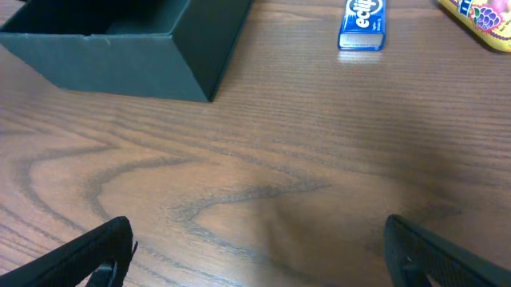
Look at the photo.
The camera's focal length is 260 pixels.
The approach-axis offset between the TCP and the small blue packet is 17.3 centimetres.
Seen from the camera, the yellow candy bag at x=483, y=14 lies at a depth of 20.1 centimetres.
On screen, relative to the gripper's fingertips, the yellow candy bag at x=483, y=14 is higher.
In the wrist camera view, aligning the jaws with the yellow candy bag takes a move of 17.9 centimetres to the right and 7.9 centimetres up.
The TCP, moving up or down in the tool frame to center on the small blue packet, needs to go 6.9 centimetres up.
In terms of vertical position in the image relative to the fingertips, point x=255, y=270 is further down.
